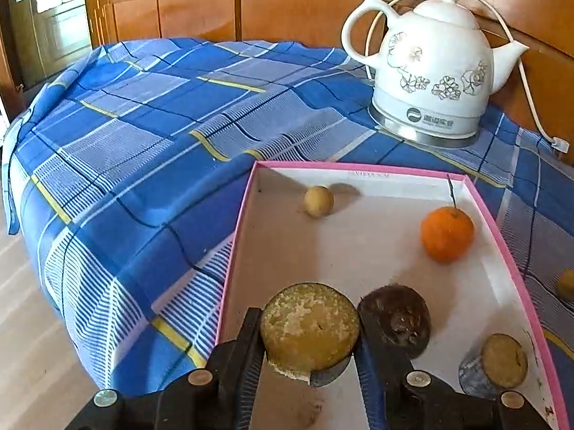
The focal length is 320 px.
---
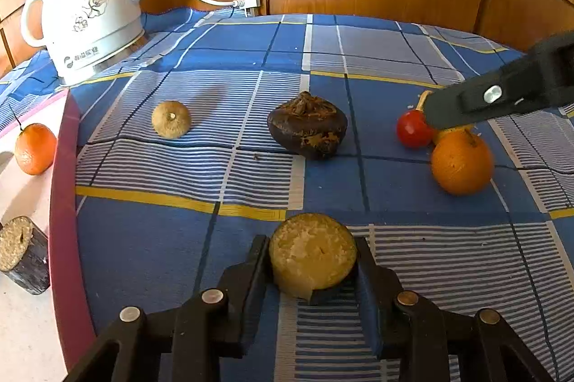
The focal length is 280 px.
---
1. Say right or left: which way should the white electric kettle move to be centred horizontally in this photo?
Right
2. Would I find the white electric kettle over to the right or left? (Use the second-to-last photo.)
Right
